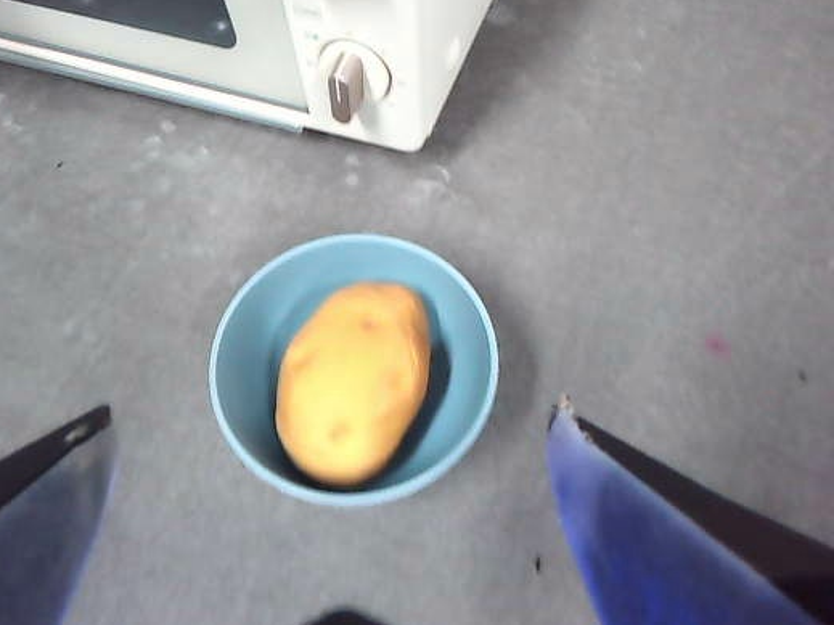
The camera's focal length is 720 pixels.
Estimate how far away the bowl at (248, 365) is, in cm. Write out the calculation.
Physical span ≈ 11.9 cm
Edge pixels: (209, 370), (497, 370)
Span in pixels = 497 - 209 = 288 px
Depth = focal length · physical span / span in pixels = 720 · 11.9 / 288 = 29.8 cm
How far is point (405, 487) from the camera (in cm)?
27.3
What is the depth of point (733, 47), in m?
0.423
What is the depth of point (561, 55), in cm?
43.7
